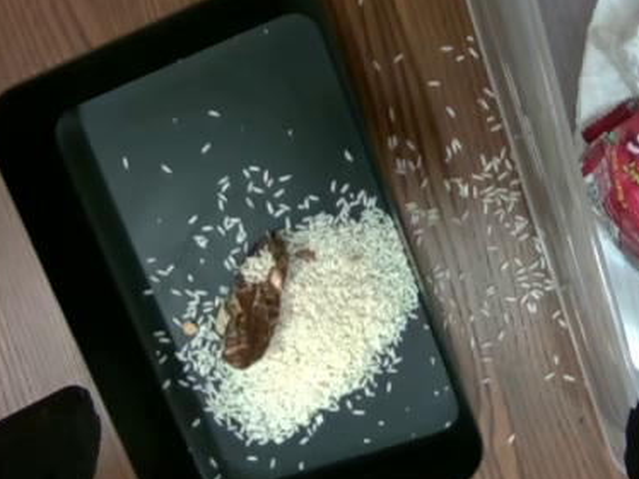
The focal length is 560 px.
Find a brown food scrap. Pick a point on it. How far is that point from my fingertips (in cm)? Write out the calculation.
Where the fingertips would meet: pixel (361, 420), depth ≈ 9.5 cm
Brown food scrap: pixel (255, 296), depth ≈ 29.6 cm
Forward = object depth - fingertip depth = 29.6 - 9.5 = 20.1 cm
Right of the fingertips ≈ -5.8 cm
Down from the fingertips ≈ 0.5 cm
Distance = √(forward² + right² + down²) = √(20.1² + (-5.8)² + 0.5²) = 20.9 cm
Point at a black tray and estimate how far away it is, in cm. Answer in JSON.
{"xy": [236, 59], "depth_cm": 29.6}
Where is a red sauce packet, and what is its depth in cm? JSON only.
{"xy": [627, 175], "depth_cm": 26.3}
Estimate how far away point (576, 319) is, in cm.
30.3
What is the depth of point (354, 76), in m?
0.294
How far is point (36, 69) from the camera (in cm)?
31.2
